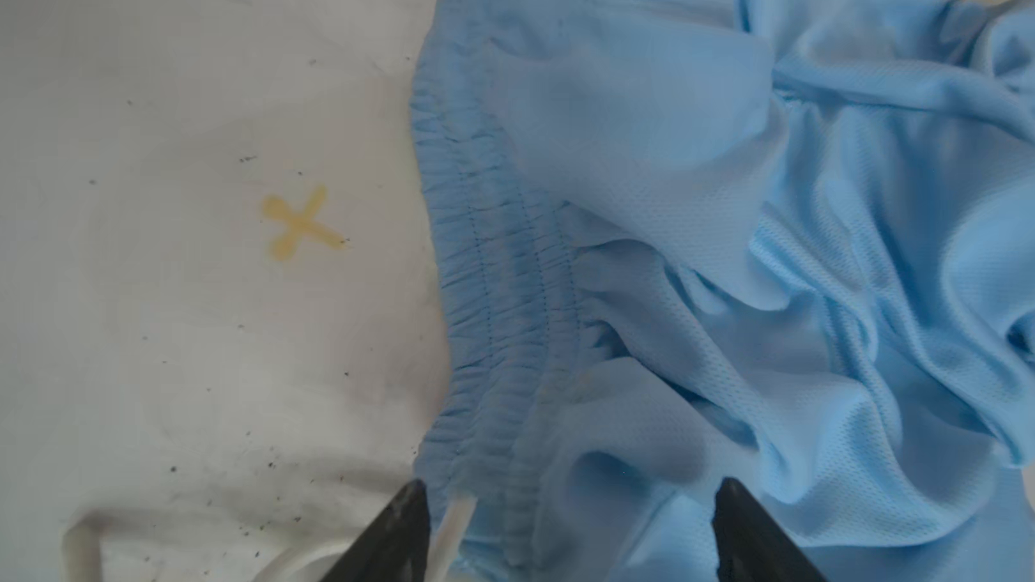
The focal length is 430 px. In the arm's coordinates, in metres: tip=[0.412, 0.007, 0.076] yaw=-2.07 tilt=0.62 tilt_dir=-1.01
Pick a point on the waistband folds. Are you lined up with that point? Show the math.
Waistband folds: at (507, 358)
Spot straight below the gripper: (513, 427)
Error right in the picture ~ -0.006 m
Error up in the picture ~ 0.025 m
Picture right, in the arm's axes = (cos(yaw), sin(yaw)) = (cos(-2.07), sin(-2.07)) = (-0.479, -0.878)
Picture up, in the arm's axes = (-sin(yaw), cos(yaw)) = (0.878, -0.479)
Move = error right * picture right + error up * picture up = -0.006 * (-0.479, -0.878) + 0.025 * (0.878, -0.479) = (0.025, -0.007) m
Goal = tip + move = (0.412, 0.007) + (0.025, -0.007) = (0.437, 0.000) m
Distance to move = sqrt(0.025**2 + (-0.007)**2) = 0.026 m
Lined up (within 0.02 m)? 0.026 >= 0.02, so no
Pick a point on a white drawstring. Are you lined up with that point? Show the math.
White drawstring: at (82, 556)
Spot straight below the gripper: (513, 427)
Error right in the picture ~ -0.114 m
Error up in the picture ~ -0.020 m
Picture right, in the arm's axes = (cos(yaw), sin(yaw)) = (cos(-2.07), sin(-2.07)) = (-0.479, -0.878)
Picture up, in the arm's axes = (-sin(yaw), cos(yaw)) = (0.878, -0.479)
Move = error right * picture right + error up * picture up = -0.114 * (-0.479, -0.878) + (-0.020) * (0.878, -0.479) = (0.037, 0.110) m
Goal = tip + move = (0.412, 0.007) + (0.037, 0.110) = (0.449, 0.117) m
Distance to move = sqrt(0.037**2 + 0.110**2) = 0.116 m
Lined up (within 0.02 m)? 0.116 >= 0.02, so no
